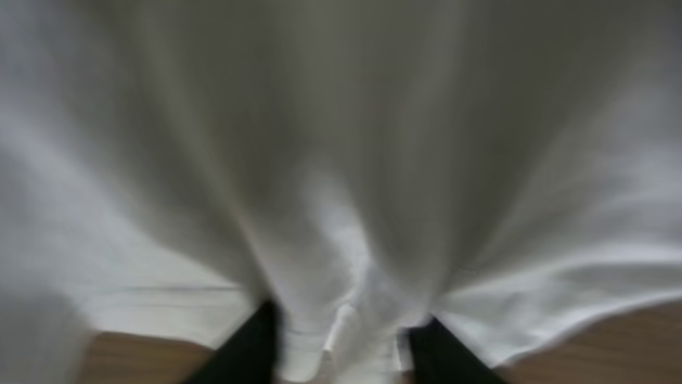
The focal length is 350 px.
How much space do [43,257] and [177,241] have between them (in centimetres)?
3.7

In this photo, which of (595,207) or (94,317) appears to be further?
(94,317)

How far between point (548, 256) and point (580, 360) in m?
0.049

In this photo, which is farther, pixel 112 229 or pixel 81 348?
pixel 81 348

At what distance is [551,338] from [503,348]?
0.048ft

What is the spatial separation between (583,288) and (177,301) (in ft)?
0.381

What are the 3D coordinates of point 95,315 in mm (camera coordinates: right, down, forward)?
(-74, 37, 105)

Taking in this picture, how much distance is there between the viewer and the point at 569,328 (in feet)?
0.345

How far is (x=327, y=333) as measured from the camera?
10.4 centimetres

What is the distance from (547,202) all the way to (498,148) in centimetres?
2.0

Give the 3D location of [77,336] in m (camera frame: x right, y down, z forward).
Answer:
(-0.084, 0.046, 0.110)

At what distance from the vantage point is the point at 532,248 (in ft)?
0.302

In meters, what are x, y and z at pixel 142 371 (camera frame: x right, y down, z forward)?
(-0.068, 0.061, 0.119)

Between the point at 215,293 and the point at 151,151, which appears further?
the point at 215,293

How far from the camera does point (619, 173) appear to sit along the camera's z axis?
0.080 metres

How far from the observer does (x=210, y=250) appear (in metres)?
0.095

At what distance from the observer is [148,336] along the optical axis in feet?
0.357

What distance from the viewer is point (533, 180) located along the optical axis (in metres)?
0.083

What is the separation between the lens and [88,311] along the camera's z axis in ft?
0.343

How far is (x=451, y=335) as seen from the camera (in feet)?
0.230

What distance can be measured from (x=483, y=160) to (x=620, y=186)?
0.033 metres
